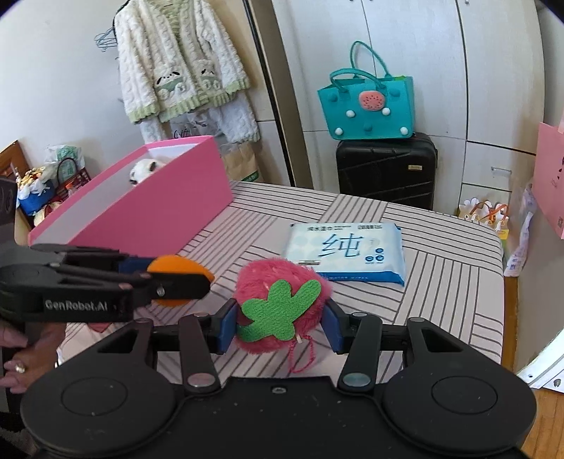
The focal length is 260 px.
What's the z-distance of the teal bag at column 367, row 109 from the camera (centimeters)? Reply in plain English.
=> Maybe 71.7 cm.
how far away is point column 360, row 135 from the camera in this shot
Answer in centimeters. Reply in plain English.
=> 80.3 cm, roughly.
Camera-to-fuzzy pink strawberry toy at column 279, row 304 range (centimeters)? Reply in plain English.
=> Its depth is about 13.3 cm.
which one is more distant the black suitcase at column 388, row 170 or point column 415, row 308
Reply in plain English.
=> The black suitcase at column 388, row 170, by depth.
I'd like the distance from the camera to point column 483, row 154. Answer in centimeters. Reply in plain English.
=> Close to 73.8 cm.
